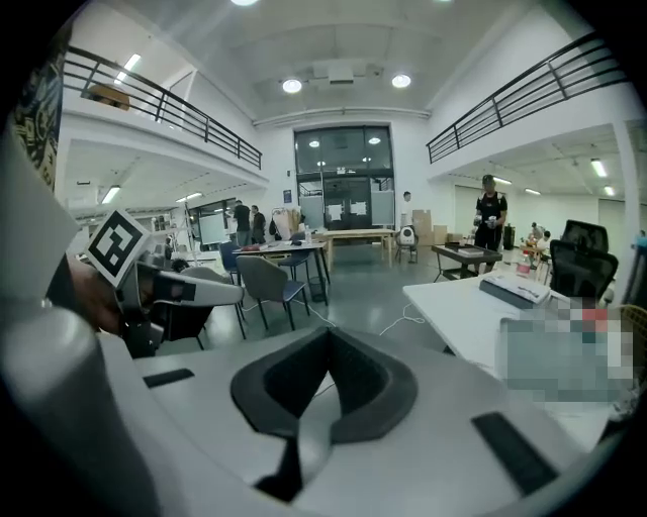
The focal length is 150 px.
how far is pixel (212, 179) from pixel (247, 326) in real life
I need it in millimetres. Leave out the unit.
4107
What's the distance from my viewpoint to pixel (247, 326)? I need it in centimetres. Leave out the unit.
145.7
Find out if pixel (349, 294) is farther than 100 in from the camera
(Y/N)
N
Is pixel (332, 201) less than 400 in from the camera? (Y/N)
Y
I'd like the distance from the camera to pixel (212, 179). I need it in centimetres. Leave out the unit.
332.7
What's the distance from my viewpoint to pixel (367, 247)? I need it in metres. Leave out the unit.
5.081
